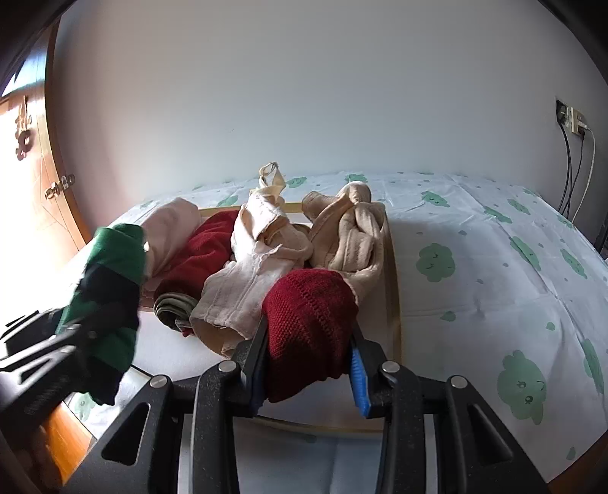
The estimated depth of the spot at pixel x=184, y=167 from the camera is 55.5 centimetres.
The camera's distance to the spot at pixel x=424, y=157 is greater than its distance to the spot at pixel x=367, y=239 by 28.9 centimetres.
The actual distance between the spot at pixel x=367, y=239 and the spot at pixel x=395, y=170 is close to 40.9 centimetres.
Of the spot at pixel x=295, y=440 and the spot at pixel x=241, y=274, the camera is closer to the spot at pixel x=295, y=440.
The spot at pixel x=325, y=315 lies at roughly 9.2 centimetres from the camera.
